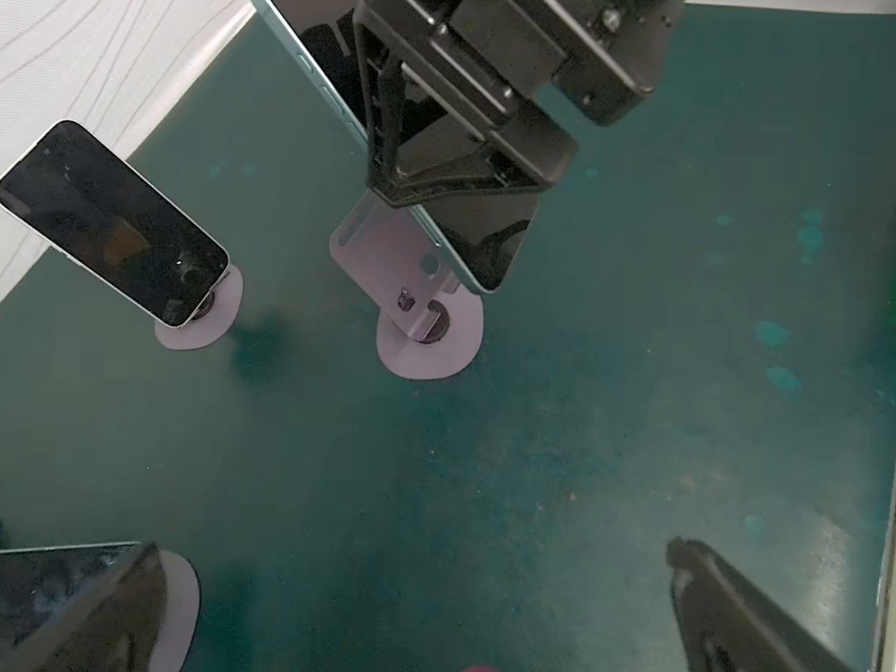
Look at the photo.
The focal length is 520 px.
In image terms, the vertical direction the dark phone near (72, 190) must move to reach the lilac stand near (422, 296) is down.
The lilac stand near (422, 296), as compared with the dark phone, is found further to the right in the image.
